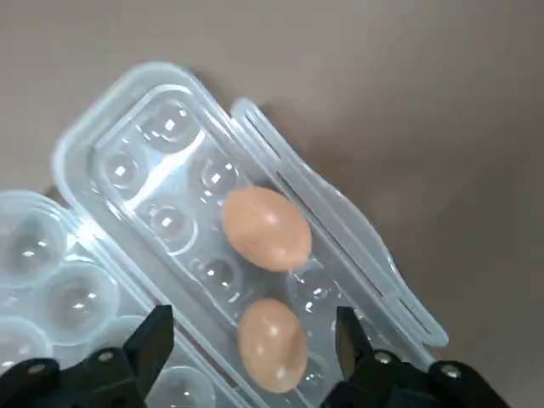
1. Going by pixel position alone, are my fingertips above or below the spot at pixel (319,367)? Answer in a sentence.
In the image, the fingertips are above the spot at pixel (319,367).
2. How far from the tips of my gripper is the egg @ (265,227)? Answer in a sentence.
The separation between the fingertips and the egg @ (265,227) measures 49 mm.
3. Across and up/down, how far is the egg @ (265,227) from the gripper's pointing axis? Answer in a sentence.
The sideways and vertical offset from the gripper's axis to the egg @ (265,227) is 3 mm right and 37 mm up.
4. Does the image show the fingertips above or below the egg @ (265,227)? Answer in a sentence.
The fingertips appear below the egg @ (265,227) in the image.
